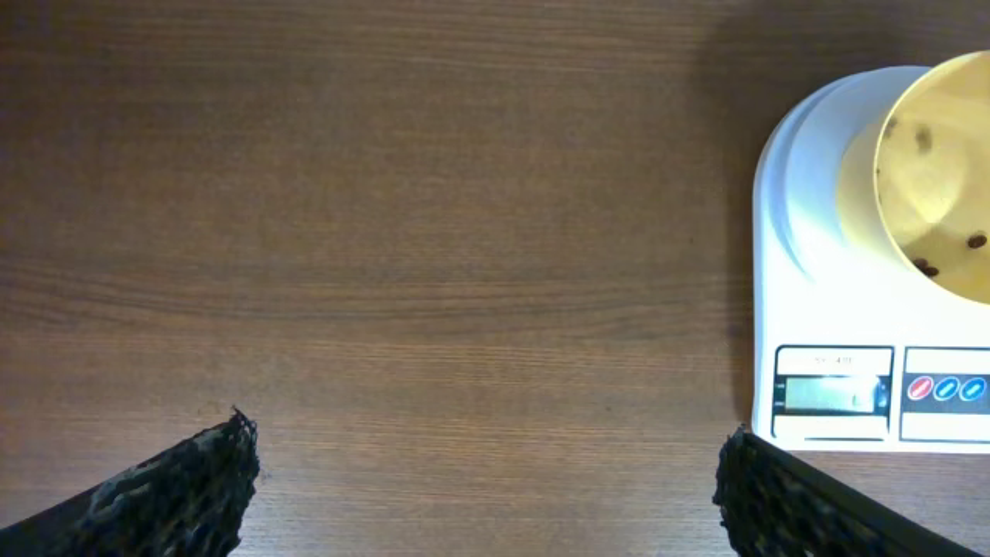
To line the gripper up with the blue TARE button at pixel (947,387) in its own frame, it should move 0.260 meters to the right and 0.110 meters down.
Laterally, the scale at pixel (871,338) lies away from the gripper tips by 0.216 meters to the right.
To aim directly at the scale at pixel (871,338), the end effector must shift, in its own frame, down.
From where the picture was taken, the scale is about 0.285 meters away.
